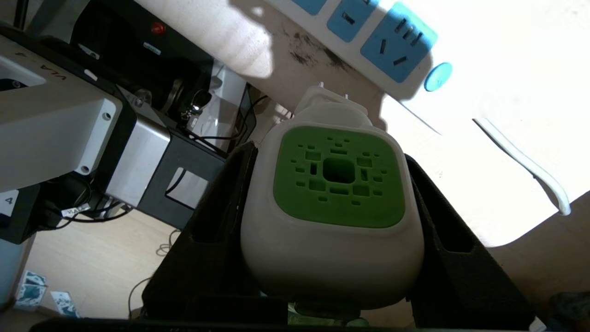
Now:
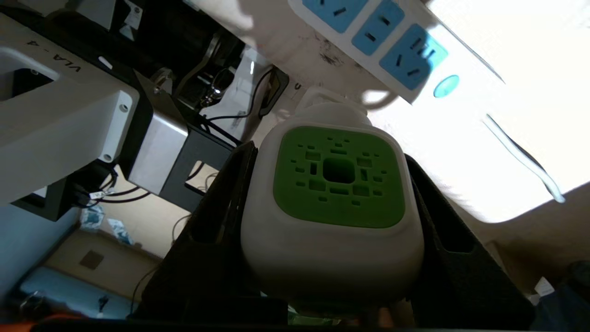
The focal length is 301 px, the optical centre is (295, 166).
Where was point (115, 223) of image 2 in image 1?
[60, 296]
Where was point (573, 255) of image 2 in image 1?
[553, 288]
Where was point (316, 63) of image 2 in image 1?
[286, 64]
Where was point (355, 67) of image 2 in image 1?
[331, 66]
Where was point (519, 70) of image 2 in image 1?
[507, 64]
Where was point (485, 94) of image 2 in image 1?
[481, 84]
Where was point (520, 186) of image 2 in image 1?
[521, 199]
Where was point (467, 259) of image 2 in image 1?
on the gripper
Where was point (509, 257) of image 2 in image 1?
hidden
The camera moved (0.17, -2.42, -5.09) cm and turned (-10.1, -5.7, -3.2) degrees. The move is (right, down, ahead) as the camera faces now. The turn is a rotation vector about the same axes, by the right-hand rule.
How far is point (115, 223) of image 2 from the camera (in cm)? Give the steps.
In image 1: (60, 296)
Lens distortion: small
Without the rotation = (60, 296) rotated by (10.1, 5.7, 3.2) degrees = (111, 220)
Parallax in x = 111 − 115 = -4 px, too small to triangulate
Estimated depth ≈ 174.5 cm
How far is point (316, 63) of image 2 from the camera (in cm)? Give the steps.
In image 1: (286, 64)
Lens distortion: small
Without the rotation = (286, 64) rotated by (10.1, 5.7, 3.2) degrees = (324, 0)
Parallax in y = 0 − 63 = -63 px
Pixels from centre = 0 − 166 = -166 px
Depth = (focal length × move down − pixels from centre × move ahead) / parallax = (301 × (-2.42) − (-166) × (-5.09)) / (-63) = (-728.42 − 844.94) / (-63) = -1573.36 / (-63) = 25.0 cm
